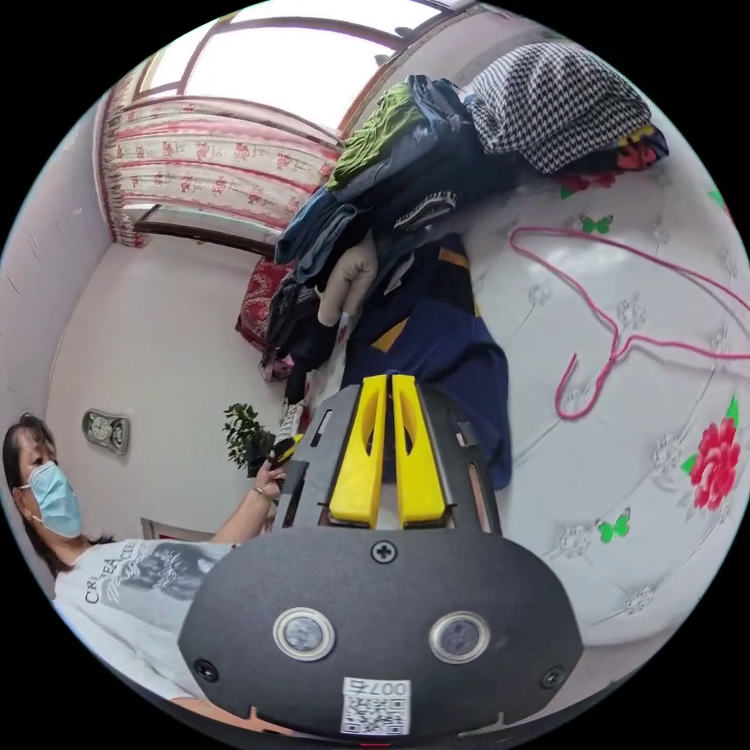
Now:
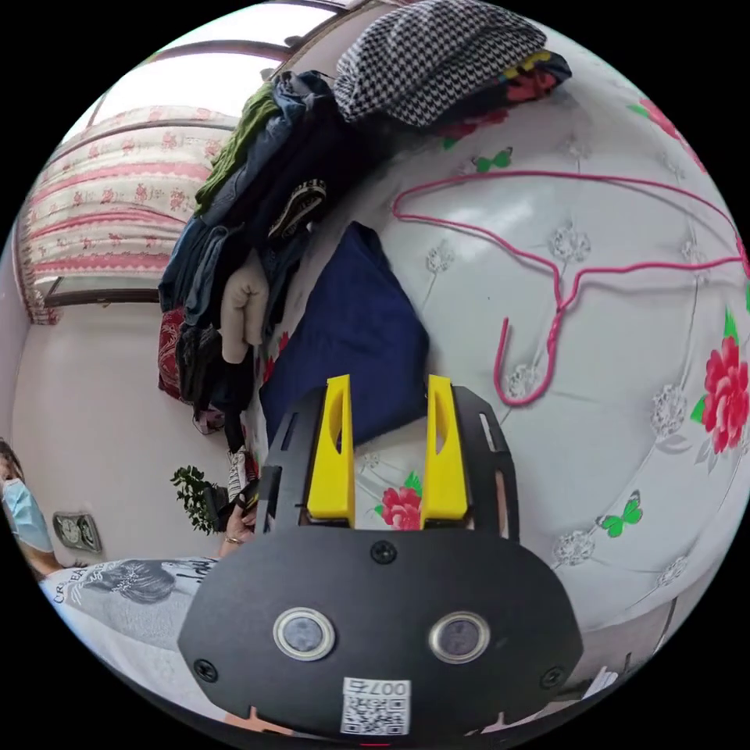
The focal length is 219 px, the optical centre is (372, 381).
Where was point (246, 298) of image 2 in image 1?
[356, 272]
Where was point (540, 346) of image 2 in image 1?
[592, 380]
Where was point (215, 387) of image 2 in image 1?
[299, 341]
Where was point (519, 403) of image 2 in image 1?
[567, 416]
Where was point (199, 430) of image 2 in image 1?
[263, 375]
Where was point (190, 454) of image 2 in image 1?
[250, 393]
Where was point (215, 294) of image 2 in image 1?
[329, 261]
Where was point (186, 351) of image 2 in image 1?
[283, 303]
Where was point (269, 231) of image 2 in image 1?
[395, 223]
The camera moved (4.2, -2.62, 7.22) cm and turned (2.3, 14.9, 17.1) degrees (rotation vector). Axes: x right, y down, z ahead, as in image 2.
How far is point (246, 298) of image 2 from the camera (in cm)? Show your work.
In image 1: (356, 272)
Lens distortion: too large to triangulate
Depth ≈ 48.1 cm
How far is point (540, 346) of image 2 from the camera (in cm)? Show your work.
In image 1: (592, 380)
Lens distortion: too large to triangulate
Depth ≈ 13.5 cm
